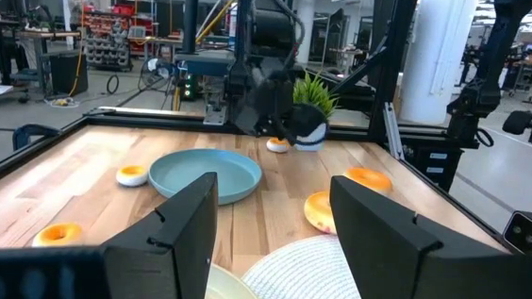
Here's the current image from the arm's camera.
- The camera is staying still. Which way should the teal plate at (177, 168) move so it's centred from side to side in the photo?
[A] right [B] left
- A
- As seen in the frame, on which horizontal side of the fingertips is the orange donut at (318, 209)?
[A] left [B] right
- B
